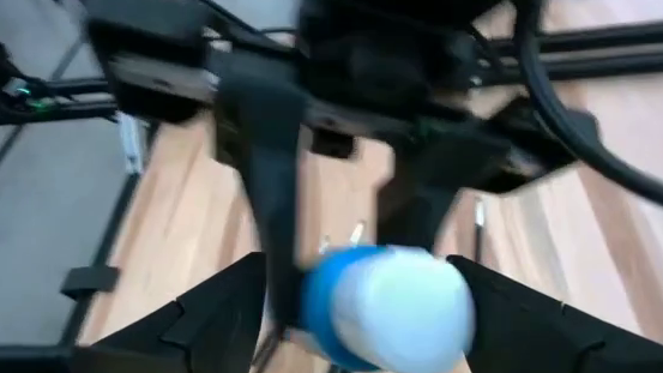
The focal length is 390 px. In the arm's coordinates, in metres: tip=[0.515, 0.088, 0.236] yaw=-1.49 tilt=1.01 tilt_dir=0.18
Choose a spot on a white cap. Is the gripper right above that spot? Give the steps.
White cap: pixel (403, 301)
Where the gripper would land: (357, 269)
Offset right in the image ≈ 0.010 m
Offset up in the image ≈ -0.019 m
Image right, in the arm's axes = (cos(yaw), sin(yaw)) = (cos(-1.49), sin(-1.49)) = (0.081, -0.997)
Image up, in the arm's axes = (-sin(yaw), cos(yaw)) = (0.997, 0.081)
Move = offset right × image right + offset up × image up = 0.010 × (0.081, -0.997) + (-0.019) × (0.997, 0.081) = (-0.018, -0.012) m
Target = tip + move = (0.515, 0.088) + (-0.018, -0.012) = (0.497, 0.076) m
Distance to move = √((-0.018)² + (-0.012)²) = 0.022 m
Lined up (within 0.02 m)? 0.022 ≥ 0.02, so no
